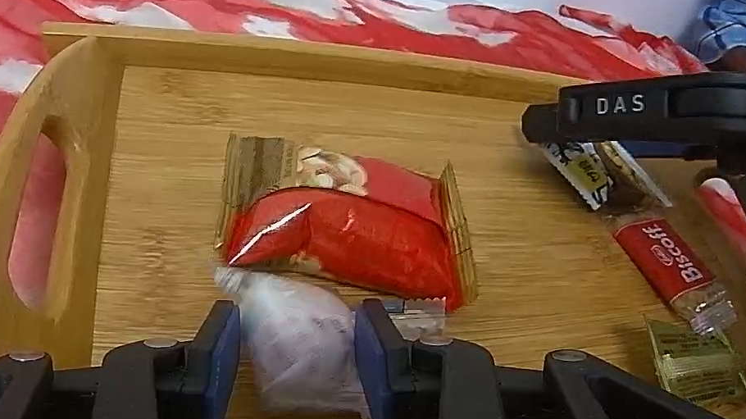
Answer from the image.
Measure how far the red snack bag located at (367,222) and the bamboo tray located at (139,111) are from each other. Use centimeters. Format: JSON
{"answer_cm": 12.7}

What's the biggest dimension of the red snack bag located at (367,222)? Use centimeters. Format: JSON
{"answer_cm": 8.4}

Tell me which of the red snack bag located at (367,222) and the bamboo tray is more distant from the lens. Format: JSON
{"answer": "bamboo tray"}

